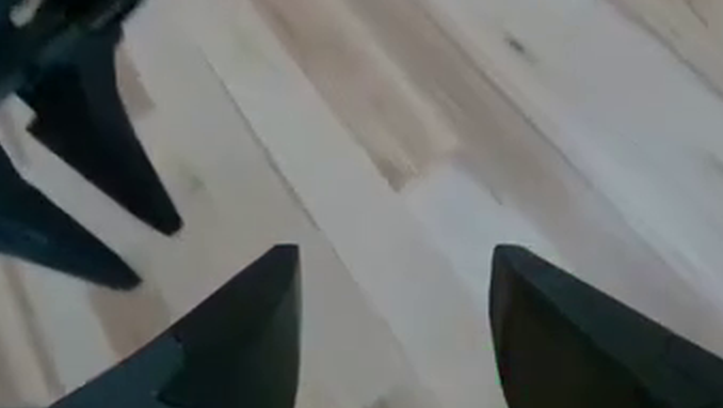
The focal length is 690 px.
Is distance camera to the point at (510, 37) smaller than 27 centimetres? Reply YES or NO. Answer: NO
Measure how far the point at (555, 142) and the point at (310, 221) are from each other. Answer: ~13.6 centimetres
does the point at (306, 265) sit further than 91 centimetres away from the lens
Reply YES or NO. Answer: NO
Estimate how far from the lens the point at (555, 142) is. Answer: ~35.8 centimetres
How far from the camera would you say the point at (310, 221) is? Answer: ~37.8 centimetres
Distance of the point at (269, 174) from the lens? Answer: ~39.4 centimetres
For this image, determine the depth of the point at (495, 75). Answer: ~37.8 centimetres
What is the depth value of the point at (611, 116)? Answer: ~35.5 centimetres
